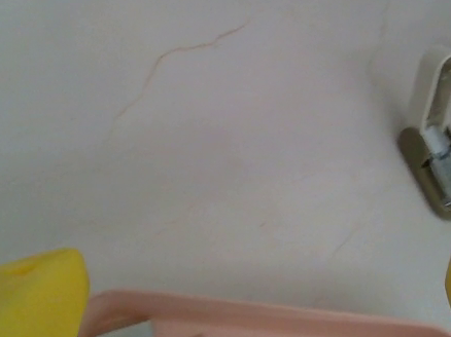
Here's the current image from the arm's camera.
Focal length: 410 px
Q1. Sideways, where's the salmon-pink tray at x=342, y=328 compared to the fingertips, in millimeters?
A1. 42 to the right

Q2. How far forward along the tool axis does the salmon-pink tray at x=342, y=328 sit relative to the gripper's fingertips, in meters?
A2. 0.076

